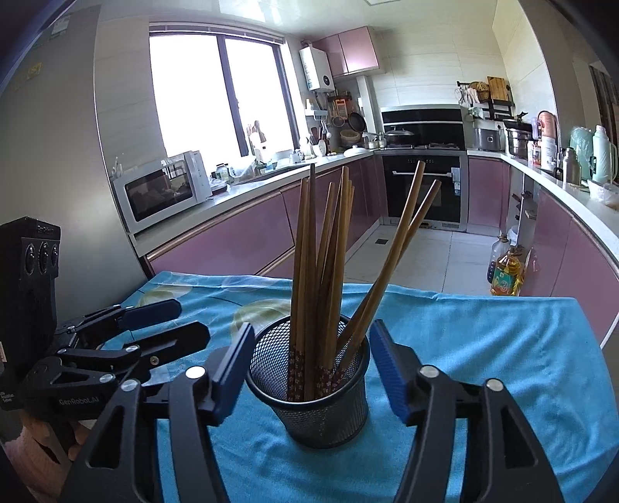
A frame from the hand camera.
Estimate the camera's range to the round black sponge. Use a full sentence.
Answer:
I can't find the round black sponge in this picture.
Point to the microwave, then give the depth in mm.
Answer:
(x=163, y=190), 803 mm
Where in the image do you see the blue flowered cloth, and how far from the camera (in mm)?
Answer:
(x=484, y=348), 205 mm
